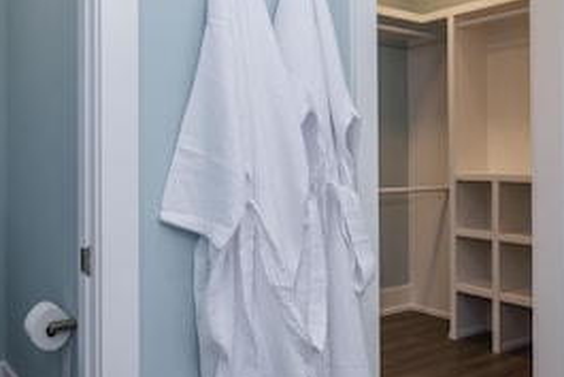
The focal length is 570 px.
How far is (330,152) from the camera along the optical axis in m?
1.34

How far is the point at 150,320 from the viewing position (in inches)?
46.1

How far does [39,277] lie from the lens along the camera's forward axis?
1890 mm

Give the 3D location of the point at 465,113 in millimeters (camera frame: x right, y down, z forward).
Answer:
(1055, -456, 3576)

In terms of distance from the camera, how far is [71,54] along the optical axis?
1.56 metres

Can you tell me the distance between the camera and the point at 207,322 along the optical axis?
1.19 m

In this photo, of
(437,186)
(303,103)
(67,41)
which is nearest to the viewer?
(303,103)

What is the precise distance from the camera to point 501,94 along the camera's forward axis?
146 inches

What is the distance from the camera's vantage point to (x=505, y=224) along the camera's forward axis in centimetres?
345

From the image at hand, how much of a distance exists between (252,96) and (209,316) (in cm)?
47

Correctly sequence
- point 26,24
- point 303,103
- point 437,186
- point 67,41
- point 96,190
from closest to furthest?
point 96,190 < point 303,103 < point 67,41 < point 26,24 < point 437,186

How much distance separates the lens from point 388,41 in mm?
3972

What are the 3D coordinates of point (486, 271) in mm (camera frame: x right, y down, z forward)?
(1176, 484, 3639)

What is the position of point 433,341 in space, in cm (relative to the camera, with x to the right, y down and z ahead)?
(82, 86, 344)

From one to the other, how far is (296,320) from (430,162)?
296cm

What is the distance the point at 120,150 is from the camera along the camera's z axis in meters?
1.10

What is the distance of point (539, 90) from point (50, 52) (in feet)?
6.05

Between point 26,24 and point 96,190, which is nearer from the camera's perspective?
point 96,190

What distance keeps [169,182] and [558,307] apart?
1.75m

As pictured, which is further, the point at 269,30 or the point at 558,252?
the point at 558,252

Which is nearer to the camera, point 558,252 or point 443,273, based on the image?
point 558,252

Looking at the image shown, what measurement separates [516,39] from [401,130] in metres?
0.89

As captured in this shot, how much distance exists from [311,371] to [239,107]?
61cm
